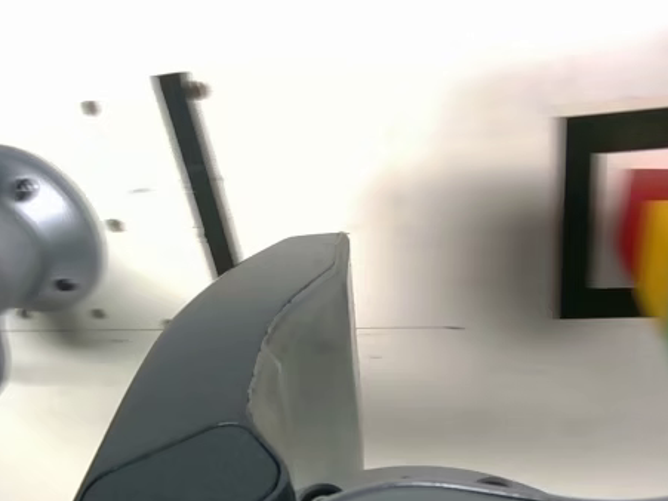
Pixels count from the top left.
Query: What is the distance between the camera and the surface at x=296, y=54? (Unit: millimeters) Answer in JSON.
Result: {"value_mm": 274}
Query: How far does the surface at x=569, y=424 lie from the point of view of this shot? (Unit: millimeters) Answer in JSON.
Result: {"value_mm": 332}
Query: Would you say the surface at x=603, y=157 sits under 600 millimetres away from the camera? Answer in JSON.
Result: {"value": true}
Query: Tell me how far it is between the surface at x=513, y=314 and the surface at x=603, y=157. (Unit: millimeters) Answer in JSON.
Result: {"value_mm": 93}
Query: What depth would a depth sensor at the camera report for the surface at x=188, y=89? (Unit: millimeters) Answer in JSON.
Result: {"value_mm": 293}
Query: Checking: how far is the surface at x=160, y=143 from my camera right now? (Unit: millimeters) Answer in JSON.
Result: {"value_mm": 309}
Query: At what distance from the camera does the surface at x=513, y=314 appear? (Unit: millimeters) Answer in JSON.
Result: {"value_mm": 308}
